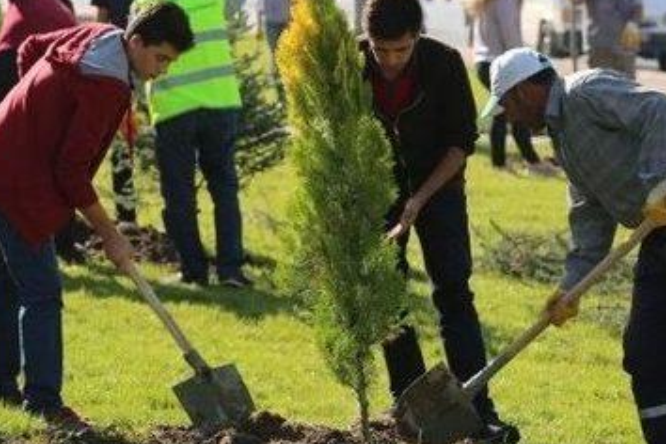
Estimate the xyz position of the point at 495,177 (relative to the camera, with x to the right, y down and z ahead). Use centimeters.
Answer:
(134, -37, 1882)

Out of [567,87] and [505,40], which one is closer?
[567,87]

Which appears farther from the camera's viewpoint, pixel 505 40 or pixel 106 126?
pixel 505 40

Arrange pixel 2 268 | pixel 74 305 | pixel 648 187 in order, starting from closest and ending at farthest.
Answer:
pixel 648 187, pixel 2 268, pixel 74 305

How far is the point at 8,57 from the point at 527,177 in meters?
7.95

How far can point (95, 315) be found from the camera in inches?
452

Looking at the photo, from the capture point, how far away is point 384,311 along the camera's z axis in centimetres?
822

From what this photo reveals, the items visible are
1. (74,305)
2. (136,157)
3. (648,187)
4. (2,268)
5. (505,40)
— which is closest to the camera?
(648,187)

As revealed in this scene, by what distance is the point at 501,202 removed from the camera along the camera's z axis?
1709 centimetres

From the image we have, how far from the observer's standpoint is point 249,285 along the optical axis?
12.6 metres

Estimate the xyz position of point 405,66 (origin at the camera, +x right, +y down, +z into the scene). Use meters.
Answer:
(0.27, -0.58, 8.53)

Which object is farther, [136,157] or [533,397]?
[136,157]

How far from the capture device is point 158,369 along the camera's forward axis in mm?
10078

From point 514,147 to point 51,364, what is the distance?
12799 millimetres

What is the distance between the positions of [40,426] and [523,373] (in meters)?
2.64

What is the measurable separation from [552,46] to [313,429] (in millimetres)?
25972

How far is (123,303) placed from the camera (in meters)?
11.8

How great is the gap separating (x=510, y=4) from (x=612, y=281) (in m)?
5.99

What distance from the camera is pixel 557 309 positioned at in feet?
26.1

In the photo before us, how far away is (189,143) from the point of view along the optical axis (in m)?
12.2

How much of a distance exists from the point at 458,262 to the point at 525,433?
2.50 ft

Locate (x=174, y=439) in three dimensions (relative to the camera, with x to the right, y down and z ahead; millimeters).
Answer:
(-590, 806, 8448)

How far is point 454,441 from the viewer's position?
850cm
